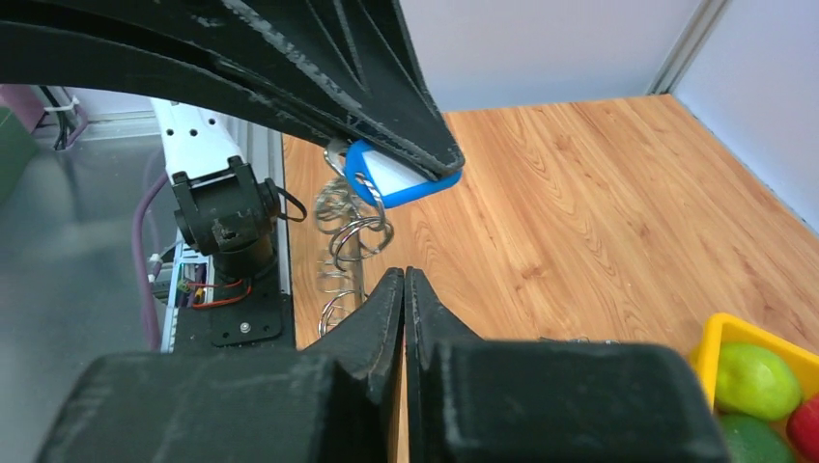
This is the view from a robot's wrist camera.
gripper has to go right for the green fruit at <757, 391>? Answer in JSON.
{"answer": true}

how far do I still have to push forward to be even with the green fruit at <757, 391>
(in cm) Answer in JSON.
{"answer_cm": 4.2}

